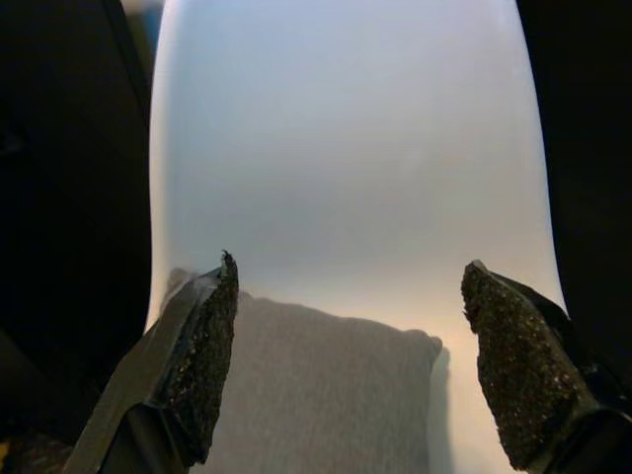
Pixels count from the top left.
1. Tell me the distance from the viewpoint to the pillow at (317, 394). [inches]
11.5
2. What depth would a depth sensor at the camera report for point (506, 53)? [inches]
12.3
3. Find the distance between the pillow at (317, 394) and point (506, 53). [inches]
11.7
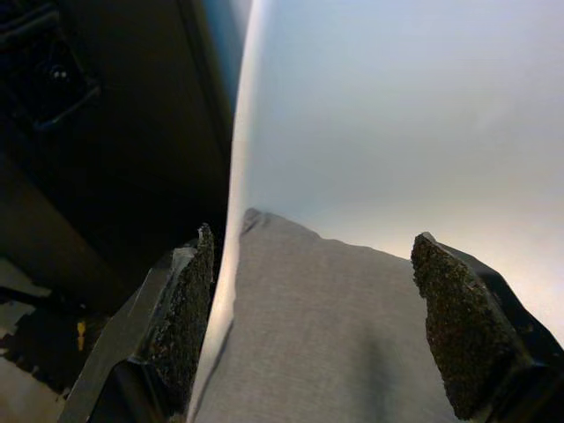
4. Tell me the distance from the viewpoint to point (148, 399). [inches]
2.6
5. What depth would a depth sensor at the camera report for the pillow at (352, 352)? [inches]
10.8
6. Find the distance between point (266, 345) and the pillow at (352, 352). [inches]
2.7
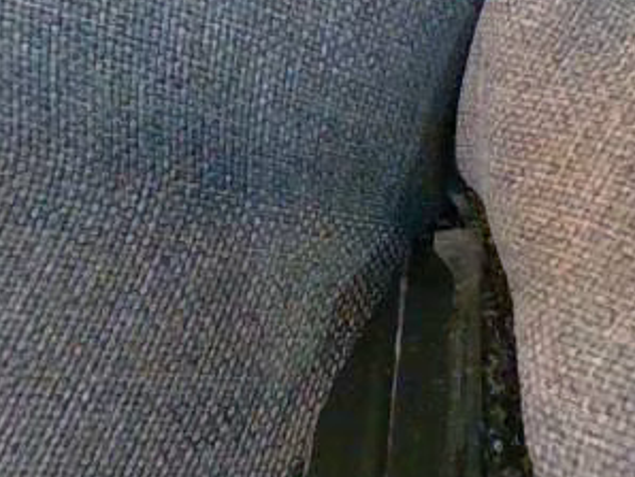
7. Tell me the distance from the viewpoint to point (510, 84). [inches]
3.1
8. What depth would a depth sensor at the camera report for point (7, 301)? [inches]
3.2
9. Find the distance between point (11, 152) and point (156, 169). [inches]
0.5
